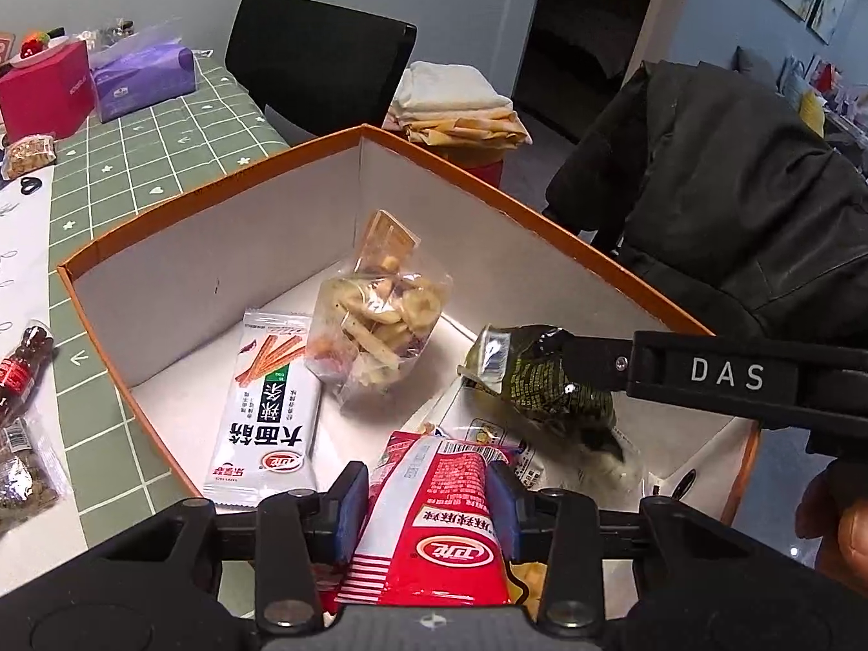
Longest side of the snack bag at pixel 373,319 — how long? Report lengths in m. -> Approximately 0.095 meters.
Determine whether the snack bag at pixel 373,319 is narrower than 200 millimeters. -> Yes.
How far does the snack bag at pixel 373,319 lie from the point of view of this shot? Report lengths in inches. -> Close to 10.0 inches.
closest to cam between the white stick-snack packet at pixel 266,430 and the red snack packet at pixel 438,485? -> The red snack packet is closer.
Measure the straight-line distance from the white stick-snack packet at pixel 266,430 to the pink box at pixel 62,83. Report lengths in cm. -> 58.5 centimeters or so.
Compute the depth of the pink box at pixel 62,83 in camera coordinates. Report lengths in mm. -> Around 415 millimeters.
